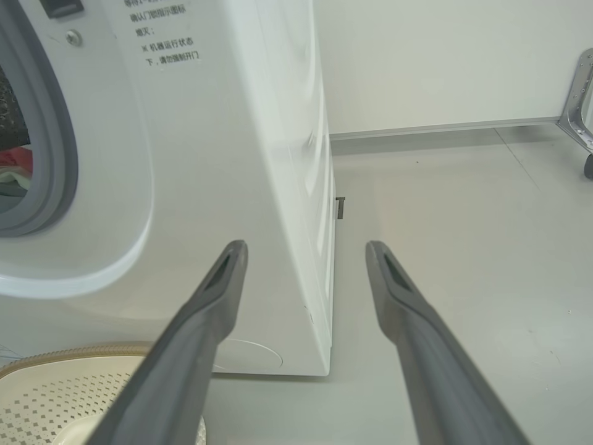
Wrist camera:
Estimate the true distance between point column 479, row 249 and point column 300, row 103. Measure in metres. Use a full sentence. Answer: A string stretched from point column 479, row 249 to point column 300, row 103 would measure 0.444 metres.
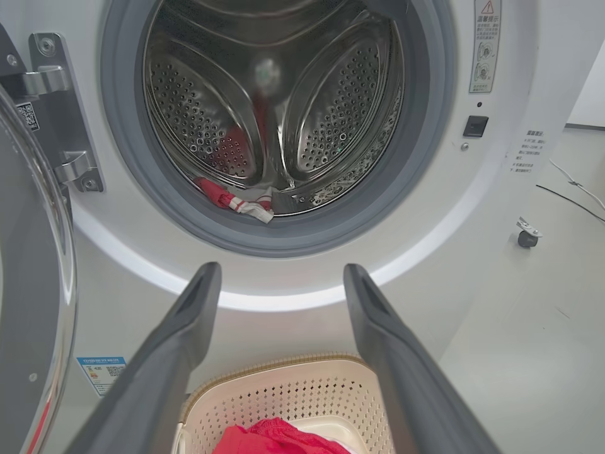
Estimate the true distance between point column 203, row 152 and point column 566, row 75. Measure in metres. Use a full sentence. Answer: A string stretched from point column 203, row 152 to point column 566, row 75 would measure 0.365 metres.
